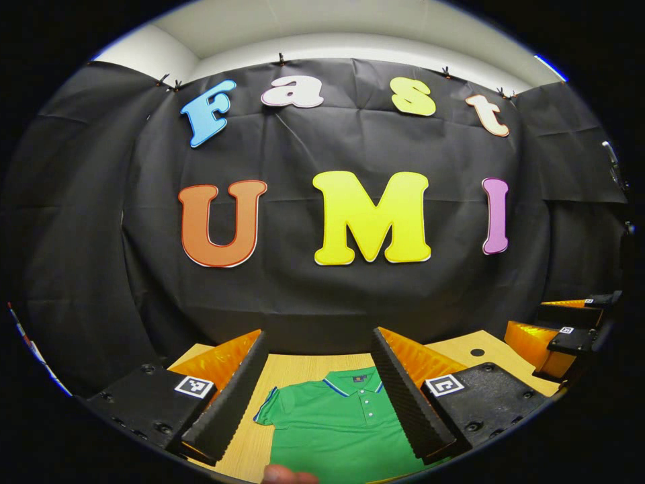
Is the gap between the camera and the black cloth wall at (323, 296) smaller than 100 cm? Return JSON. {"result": true}
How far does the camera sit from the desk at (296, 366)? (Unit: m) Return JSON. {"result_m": 0.520}
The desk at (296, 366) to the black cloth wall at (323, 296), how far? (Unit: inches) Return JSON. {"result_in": 10.1}
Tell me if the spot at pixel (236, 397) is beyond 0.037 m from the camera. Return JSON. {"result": true}
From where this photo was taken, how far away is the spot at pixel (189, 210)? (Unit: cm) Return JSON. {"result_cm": 57.6}
